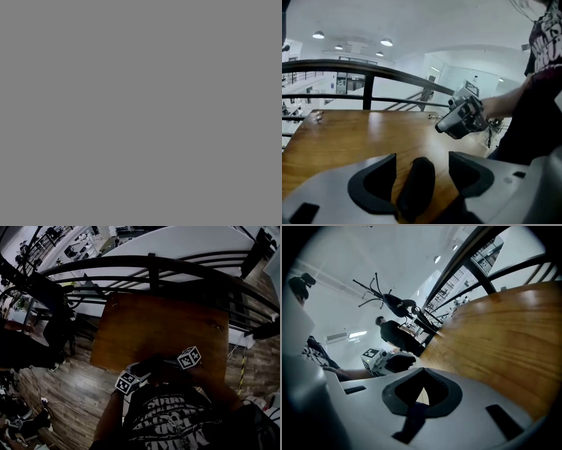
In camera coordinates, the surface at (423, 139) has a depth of 15.4 in.
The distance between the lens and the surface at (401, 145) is 11.9 in.
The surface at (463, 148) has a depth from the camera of 16.0 in.
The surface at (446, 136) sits 18.8 in from the camera.
